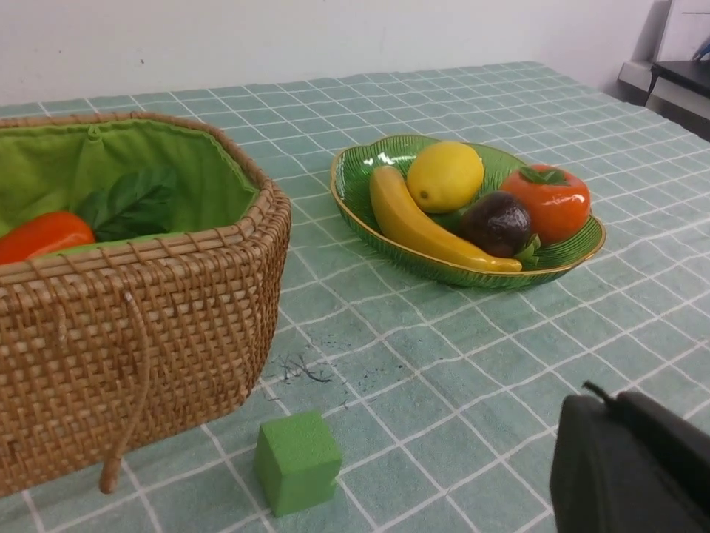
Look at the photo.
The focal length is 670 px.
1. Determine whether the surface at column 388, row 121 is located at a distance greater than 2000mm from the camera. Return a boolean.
False
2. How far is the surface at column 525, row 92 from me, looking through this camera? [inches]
About 43.6in.
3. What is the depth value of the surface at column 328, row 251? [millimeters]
About 592mm.
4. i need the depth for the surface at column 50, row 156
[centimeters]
About 41.6cm.
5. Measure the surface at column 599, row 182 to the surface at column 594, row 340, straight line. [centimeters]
About 35.1cm.
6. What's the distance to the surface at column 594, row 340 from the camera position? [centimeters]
About 55.6cm.
